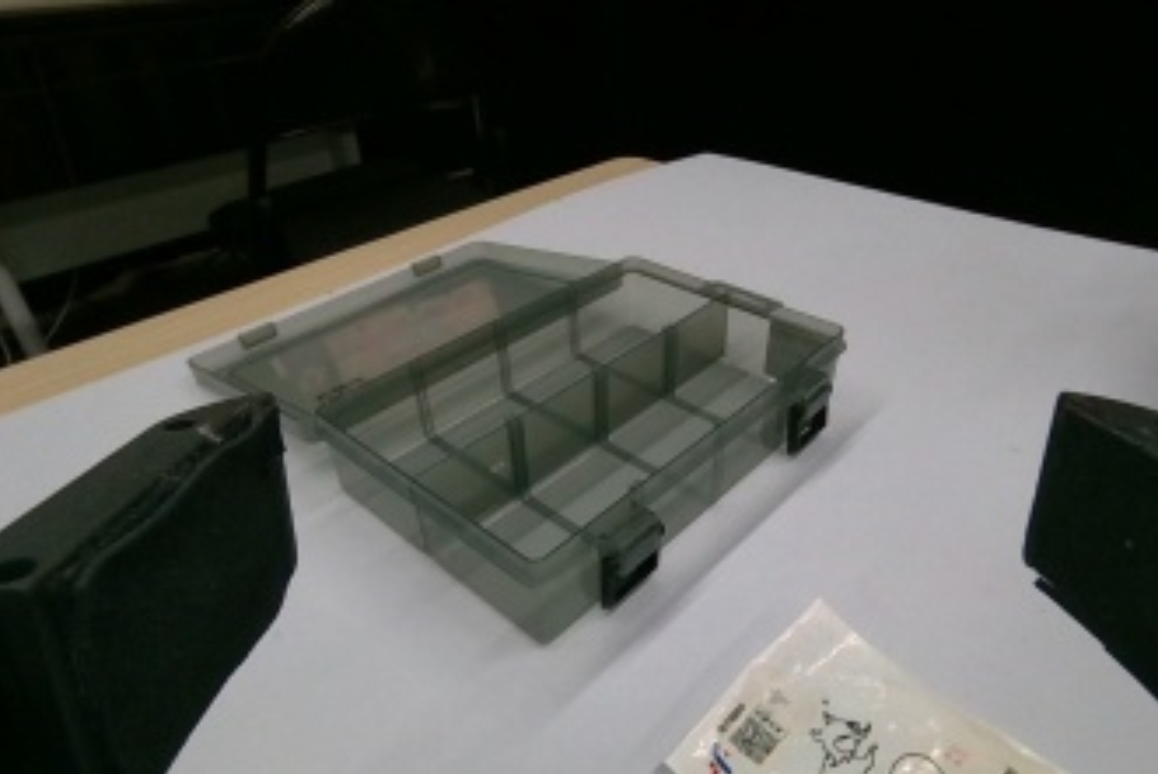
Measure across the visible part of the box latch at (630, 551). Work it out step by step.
Physical size ≈ 2.8 cm
Opposite edges: (602, 576), (662, 523)
Size in pixels = √((662 − 602)² + (576 − 523)²) = 80 px
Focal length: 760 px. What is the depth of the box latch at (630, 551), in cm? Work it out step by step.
Distance = focal length × physical size ÷ size in pixels = 760 × 2.8 ÷ 80 = 26.6 cm
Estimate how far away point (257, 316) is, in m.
0.48
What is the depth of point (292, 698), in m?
0.23
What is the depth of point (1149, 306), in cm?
44.8
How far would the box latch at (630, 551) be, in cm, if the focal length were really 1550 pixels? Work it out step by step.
Distance = focal length × physical size ÷ size in pixels = 1550 × 2.8 ÷ 80 = 54.2 cm
